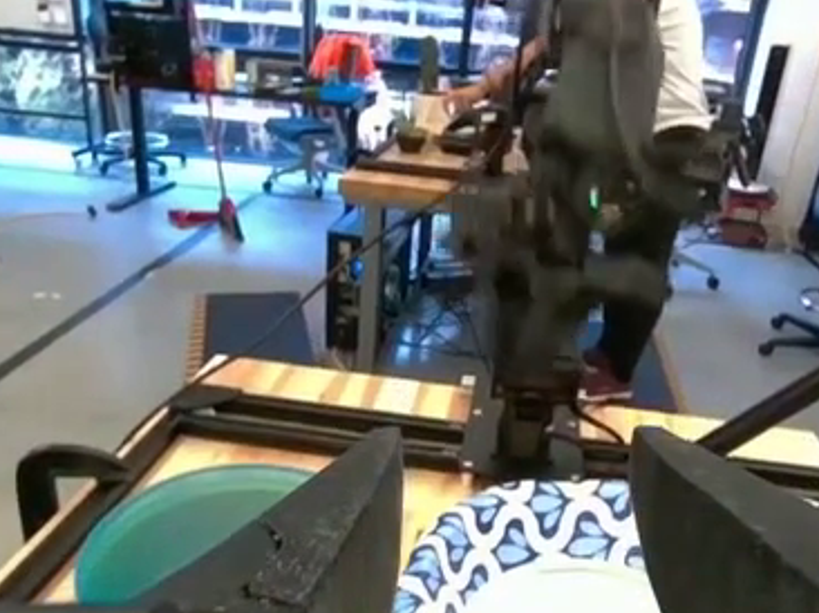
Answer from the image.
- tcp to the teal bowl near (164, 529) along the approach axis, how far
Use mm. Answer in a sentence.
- Moving straight along its axis, the tool tip reaches the level of the teal bowl near (164, 529) after 182 mm.
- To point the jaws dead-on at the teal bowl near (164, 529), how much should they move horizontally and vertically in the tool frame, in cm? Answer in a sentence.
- In gripper coordinates, pointing the fingers straight at the teal bowl near (164, 529) calls for a shift of 14.2 cm to the left and 14.0 cm down.
